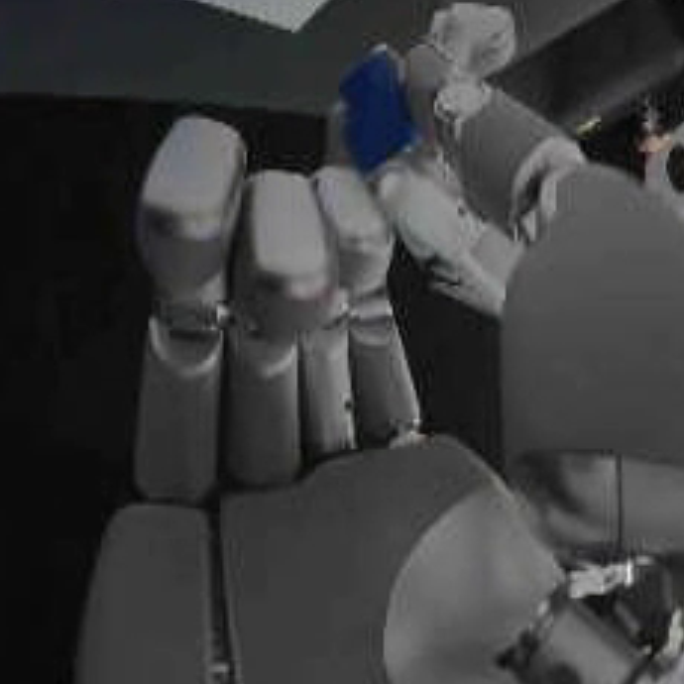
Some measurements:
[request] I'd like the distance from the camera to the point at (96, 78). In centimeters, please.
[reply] 27.5 centimeters
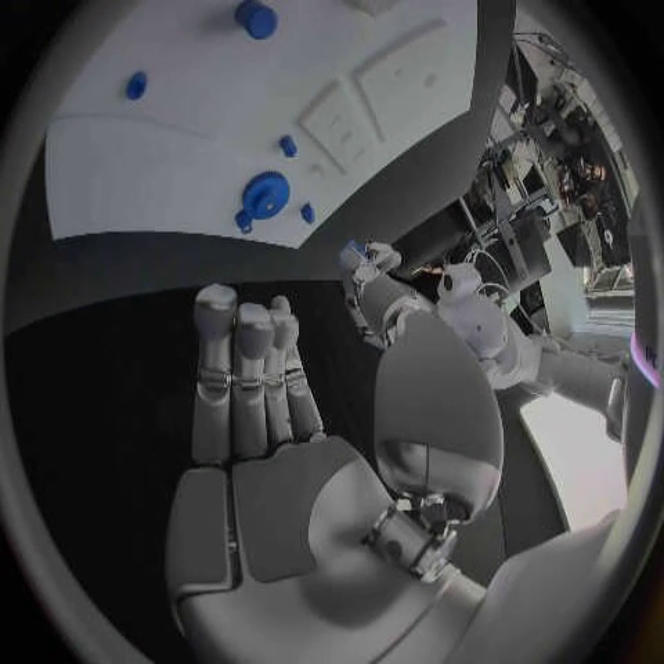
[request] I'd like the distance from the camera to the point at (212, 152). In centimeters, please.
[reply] 12.4 centimeters
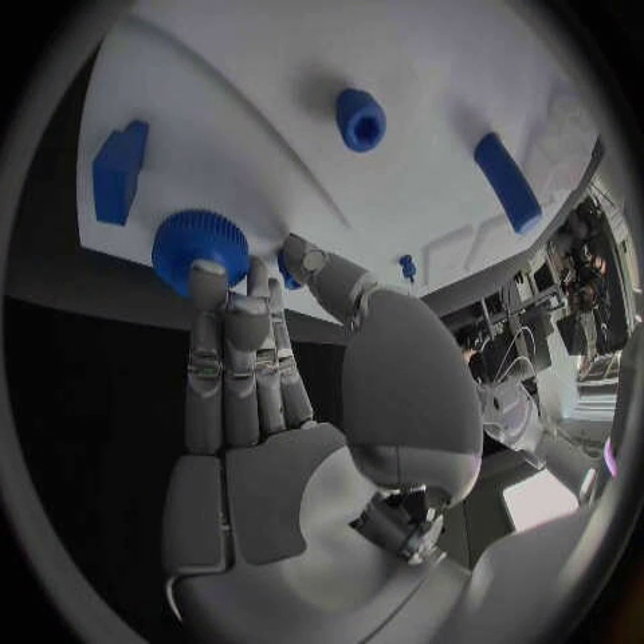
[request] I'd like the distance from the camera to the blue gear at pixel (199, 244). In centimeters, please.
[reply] 7.7 centimeters
